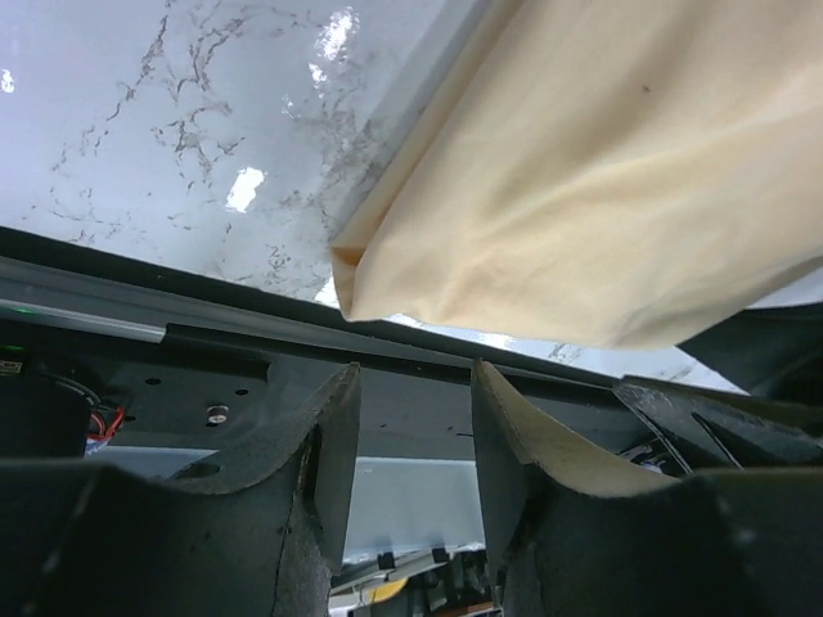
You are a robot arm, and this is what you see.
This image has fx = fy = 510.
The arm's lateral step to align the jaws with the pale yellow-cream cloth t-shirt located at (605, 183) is 64 millimeters to the right.
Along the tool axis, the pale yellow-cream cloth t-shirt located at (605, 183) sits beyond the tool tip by 60 millimeters.
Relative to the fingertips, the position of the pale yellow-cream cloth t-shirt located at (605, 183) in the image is higher.
